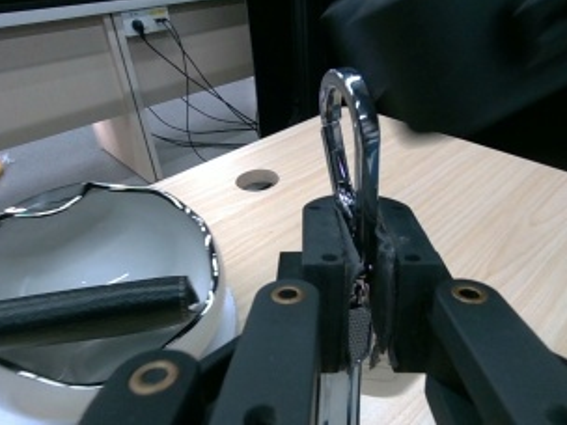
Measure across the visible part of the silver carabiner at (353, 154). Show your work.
Physical size ≈ 4.3 cm
Endpoints: (341, 70), (370, 269)
Size in the image = √((370 - 341)² + (269 - 70)²) = 201 px
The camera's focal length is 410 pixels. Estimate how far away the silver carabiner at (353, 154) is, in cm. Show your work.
Depth = focal length × physical size / size in the image = 410 × 4.3 / 201 = 8.8 cm
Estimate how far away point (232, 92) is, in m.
2.383
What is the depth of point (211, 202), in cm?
43.7
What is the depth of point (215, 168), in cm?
50.2
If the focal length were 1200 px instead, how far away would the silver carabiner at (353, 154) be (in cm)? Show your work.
Depth = focal length × physical size / size in the image = 1200 × 4.3 / 201 = 25.7 cm
